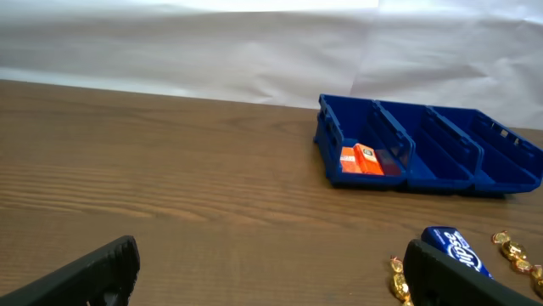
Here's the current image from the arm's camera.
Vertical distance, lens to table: 252 mm
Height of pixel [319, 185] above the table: 0 mm
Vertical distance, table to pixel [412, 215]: 0 mm
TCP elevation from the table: 169 mm
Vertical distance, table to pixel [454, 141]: 73 mm
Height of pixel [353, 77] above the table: 89 mm
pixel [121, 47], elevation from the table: 98 mm
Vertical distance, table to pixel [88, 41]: 103 mm
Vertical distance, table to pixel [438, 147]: 49 mm
